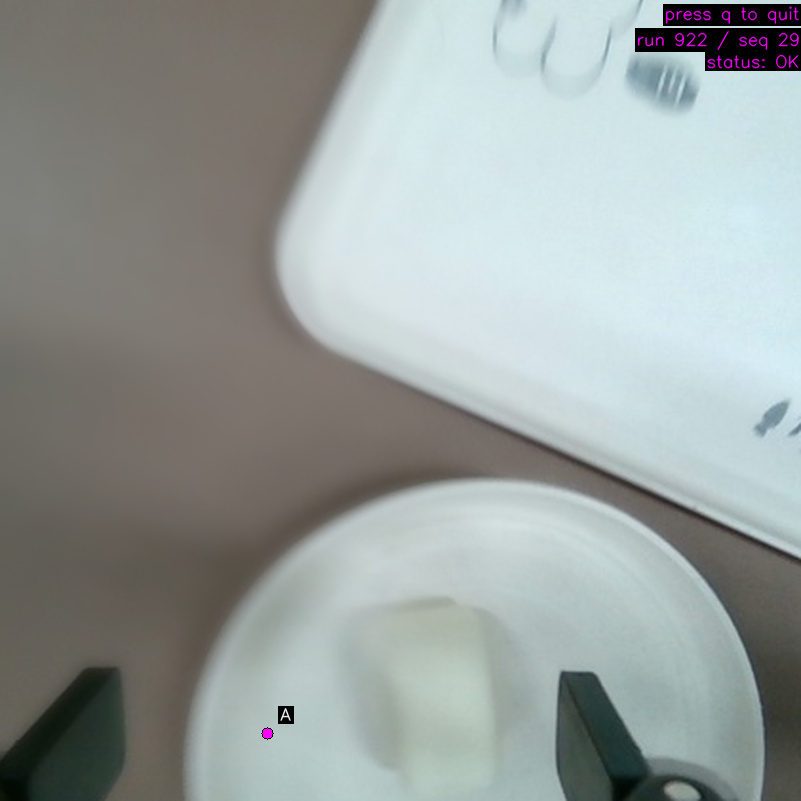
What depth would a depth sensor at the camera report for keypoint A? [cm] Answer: 24.9
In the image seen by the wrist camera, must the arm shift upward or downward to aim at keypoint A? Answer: down
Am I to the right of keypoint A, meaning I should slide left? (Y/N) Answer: Y.
